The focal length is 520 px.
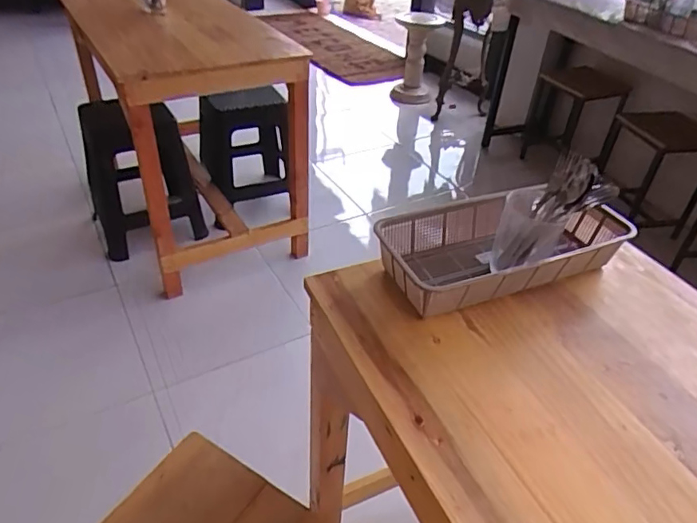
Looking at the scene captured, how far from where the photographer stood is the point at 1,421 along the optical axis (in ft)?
4.50

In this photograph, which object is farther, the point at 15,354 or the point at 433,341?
the point at 15,354

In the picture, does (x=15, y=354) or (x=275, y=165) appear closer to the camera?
(x=15, y=354)

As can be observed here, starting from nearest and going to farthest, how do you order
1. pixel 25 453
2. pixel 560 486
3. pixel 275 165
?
pixel 560 486 < pixel 25 453 < pixel 275 165

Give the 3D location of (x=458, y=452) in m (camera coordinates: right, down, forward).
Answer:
(0.107, 0.185, 0.509)

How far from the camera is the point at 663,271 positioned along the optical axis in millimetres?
741

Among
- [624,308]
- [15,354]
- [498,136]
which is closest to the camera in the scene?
[624,308]

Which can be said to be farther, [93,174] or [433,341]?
[93,174]

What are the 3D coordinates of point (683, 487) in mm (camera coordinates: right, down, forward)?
(313, 210, 489)

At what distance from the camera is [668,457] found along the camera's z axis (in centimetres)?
51.3

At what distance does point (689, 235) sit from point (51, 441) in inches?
86.74

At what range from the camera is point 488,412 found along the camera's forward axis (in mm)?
544

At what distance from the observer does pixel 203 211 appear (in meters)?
1.89

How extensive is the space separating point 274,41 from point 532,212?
3.384ft

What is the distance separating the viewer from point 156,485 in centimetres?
78.3

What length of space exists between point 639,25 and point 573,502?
6.391 feet

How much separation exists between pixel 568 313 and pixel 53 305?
1670 millimetres

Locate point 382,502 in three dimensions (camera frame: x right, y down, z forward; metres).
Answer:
(0.071, 0.499, 1.085)

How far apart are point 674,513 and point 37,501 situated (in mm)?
1347

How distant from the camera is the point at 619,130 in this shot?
6.811ft

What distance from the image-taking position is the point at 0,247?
1918 mm

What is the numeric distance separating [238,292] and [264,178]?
60.4 centimetres

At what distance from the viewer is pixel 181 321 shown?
167.0 centimetres
